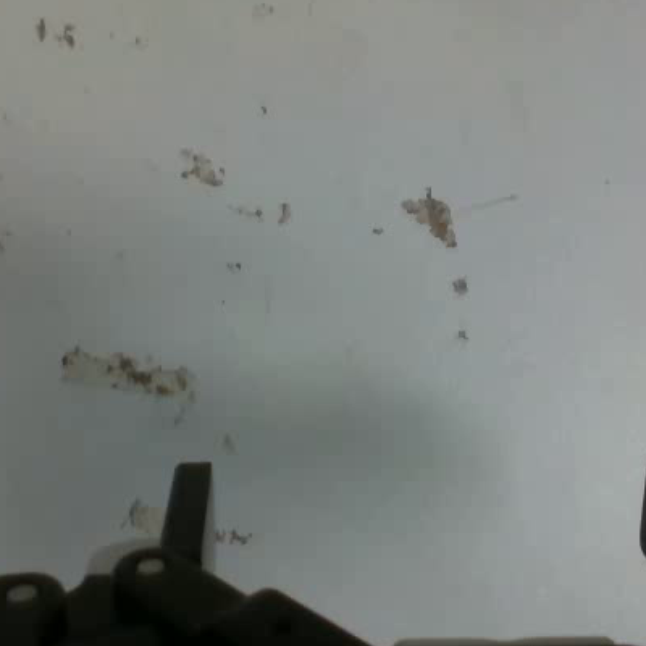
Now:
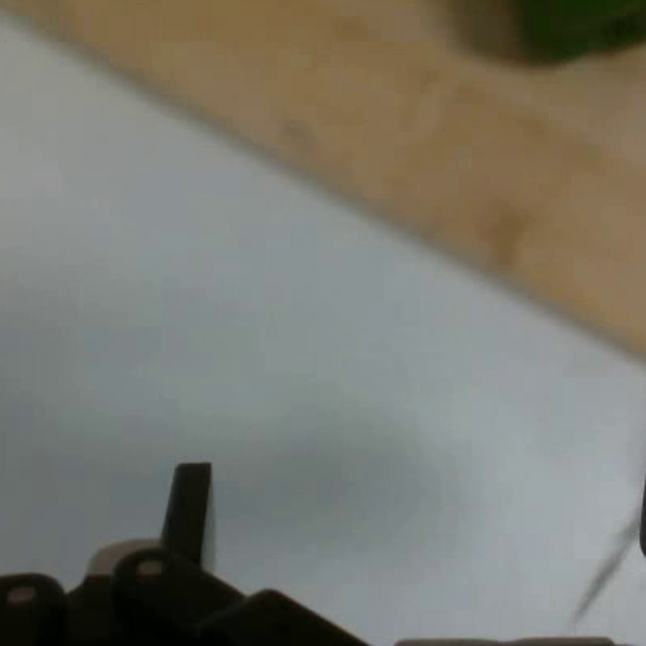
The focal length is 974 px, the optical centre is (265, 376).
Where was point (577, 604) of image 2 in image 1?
out of view
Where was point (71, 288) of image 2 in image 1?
out of view
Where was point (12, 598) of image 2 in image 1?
on the gripper
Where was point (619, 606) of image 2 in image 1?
out of view
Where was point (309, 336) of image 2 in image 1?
out of view
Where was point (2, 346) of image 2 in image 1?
out of view
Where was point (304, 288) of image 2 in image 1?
out of view
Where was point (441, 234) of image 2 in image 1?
out of view
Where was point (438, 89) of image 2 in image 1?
out of view
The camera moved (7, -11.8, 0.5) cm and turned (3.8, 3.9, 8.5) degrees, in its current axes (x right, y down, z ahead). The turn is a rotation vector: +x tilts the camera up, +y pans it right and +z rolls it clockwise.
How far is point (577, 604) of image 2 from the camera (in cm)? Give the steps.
In image 1: out of view, so can't triangulate
Depth by eye: about 29.3 cm
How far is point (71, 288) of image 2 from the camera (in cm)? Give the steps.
In image 1: out of view, so can't triangulate
Depth by eye: about 31.0 cm
